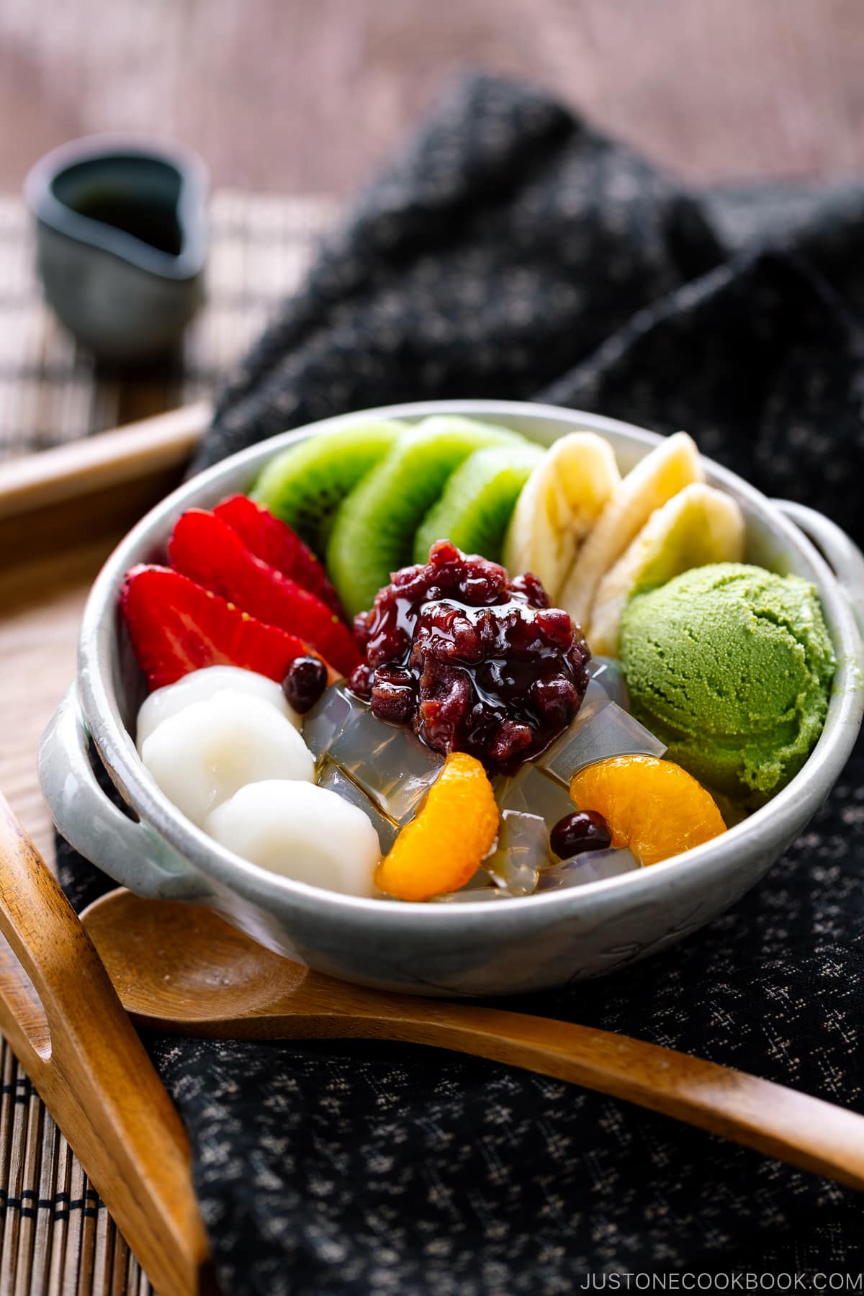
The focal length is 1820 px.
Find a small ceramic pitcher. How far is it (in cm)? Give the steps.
Location: (119, 241)
Endpoints: (101, 135), (137, 358)
Size in the image = sqrt((137 - 101)^2 + (358 - 135)^2) = 226 px
Real size ≈ 6.2 cm
Distance = focal length * real size / size in the image = 1820 * 6.2 / 226 = 49.9 cm
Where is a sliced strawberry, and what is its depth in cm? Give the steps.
Location: (197, 630)
Endpoints: (121, 605), (306, 654)
Size in the image = sqrt((306 - 121)^2 + (654 - 605)^2) = 191 px
Real size ≈ 3.7 cm
Distance = focal length * real size / size in the image = 1820 * 3.7 / 191 = 35.3 cm
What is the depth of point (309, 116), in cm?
61.9
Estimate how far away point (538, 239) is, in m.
0.483
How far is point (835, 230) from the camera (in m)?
0.484
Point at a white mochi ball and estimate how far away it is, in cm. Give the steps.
Location: (301, 835)
Endpoints: (218, 808), (377, 861)
Size in the image = sqrt((377 - 218)^2 + (861 - 808)^2) = 168 px
Real size ≈ 2.9 cm
Distance = focal length * real size / size in the image = 1820 * 2.9 / 168 = 31.4 cm
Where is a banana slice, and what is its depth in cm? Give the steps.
Location: (627, 520)
Endpoints: (565, 608), (687, 434)
Size in the image = sqrt((687 - 565)^2 + (608 - 434)^2) = 213 px
Real size ≈ 4.3 cm
Distance = focal length * real size / size in the image = 1820 * 4.3 / 213 = 36.7 cm
